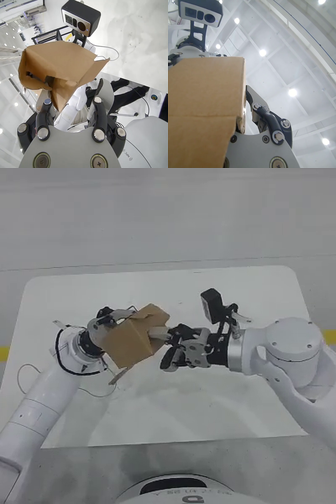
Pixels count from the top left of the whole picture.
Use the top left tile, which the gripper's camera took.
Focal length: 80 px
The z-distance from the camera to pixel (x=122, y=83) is 114.7 cm.
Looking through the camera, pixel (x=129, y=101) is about 98.3 cm away.
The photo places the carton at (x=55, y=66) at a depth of 9.3 cm.
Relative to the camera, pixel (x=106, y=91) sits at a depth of 10.7 cm.
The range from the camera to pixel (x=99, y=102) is 9.2 cm.
